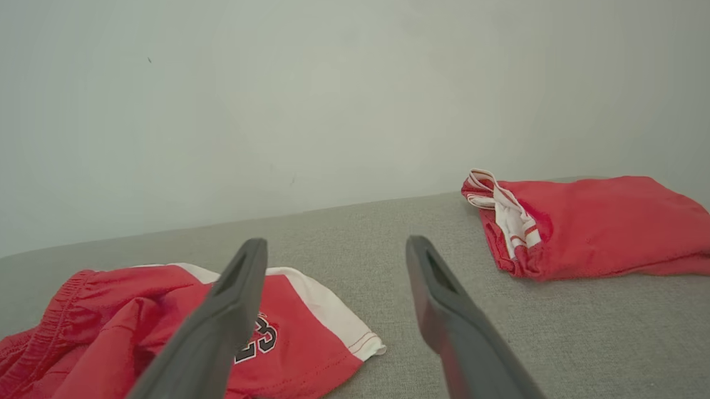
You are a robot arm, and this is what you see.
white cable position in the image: no white cable in view
red garment position in the image: column 35, row 368
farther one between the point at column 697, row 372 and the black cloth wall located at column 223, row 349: no black cloth wall in this image
